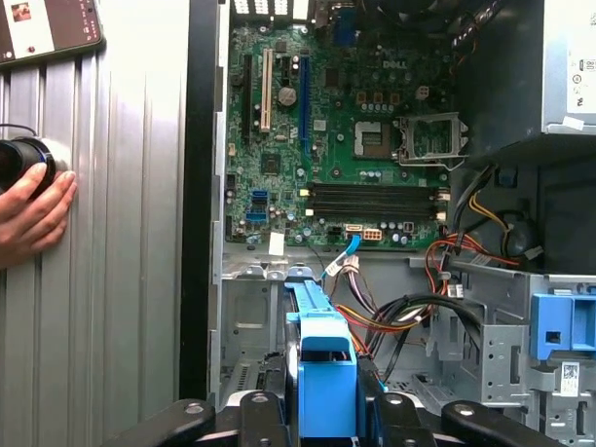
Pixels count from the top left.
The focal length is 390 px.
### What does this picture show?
An open desktop computer case with a green circuit board and bundled cables is seen from above, with a blue part held near the gripper and a person's hand on a dark round object at the left.

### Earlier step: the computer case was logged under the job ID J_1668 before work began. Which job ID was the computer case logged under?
The computer case was logged under job ID J_1668.

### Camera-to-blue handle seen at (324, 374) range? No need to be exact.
around 135 millimeters

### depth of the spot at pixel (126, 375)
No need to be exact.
around 423 millimeters

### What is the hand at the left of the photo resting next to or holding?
The hand is on a dark, round object over the ridged grey surface.

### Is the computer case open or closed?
It is open.

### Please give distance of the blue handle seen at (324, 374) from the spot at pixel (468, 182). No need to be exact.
around 367 millimeters

